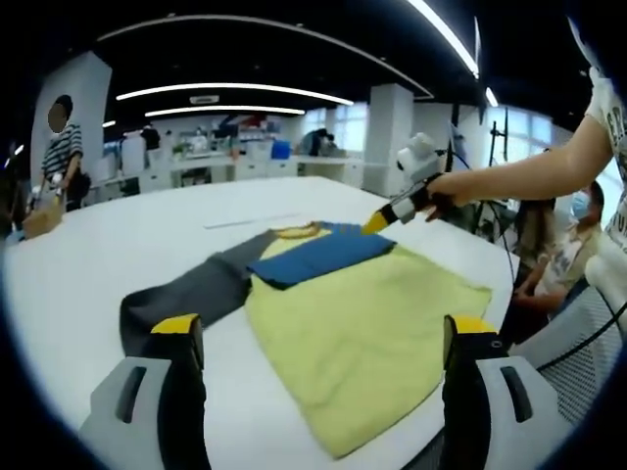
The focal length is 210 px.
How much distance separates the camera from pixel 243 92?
15.233 feet

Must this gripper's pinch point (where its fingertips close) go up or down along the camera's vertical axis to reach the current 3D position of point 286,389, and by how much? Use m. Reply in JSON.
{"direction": "down", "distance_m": 0.100}

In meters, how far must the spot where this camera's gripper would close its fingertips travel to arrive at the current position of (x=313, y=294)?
0.168

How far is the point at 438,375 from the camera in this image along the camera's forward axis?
15.9 centimetres

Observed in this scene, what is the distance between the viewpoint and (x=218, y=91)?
4.307m

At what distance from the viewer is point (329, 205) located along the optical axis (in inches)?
28.45

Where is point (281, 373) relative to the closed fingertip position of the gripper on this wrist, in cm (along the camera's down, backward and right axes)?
(9.2, -4.3, -3.8)

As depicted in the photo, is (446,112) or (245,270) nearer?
(245,270)

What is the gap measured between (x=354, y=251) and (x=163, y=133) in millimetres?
6628

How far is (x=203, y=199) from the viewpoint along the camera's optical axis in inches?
27.30

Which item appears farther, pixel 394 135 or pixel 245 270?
pixel 394 135

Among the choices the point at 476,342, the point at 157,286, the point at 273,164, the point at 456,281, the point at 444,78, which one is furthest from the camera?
the point at 444,78

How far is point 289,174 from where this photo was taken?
2569 mm

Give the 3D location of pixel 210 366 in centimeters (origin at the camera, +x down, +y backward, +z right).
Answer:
(14.1, -15.6, -11.5)

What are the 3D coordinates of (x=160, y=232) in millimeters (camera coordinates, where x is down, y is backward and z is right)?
(7, -413, -414)

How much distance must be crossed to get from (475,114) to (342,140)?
12.077 ft

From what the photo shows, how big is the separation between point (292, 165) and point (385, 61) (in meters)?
2.612

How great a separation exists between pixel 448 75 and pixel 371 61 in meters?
1.567

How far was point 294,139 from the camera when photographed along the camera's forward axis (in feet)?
19.344

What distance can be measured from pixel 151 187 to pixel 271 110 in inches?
190.38

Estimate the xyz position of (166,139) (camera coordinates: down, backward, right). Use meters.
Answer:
(-2.611, -4.311, -4.506)

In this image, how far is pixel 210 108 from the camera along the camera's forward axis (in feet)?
15.376

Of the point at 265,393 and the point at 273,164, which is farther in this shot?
the point at 273,164

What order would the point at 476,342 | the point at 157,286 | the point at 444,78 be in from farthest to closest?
the point at 444,78 > the point at 157,286 > the point at 476,342

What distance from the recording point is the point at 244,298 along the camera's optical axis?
0.262 meters

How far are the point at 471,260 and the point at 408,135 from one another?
15.311 ft

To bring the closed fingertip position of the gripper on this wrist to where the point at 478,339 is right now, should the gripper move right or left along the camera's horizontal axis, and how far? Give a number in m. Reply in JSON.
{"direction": "right", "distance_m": 0.075}
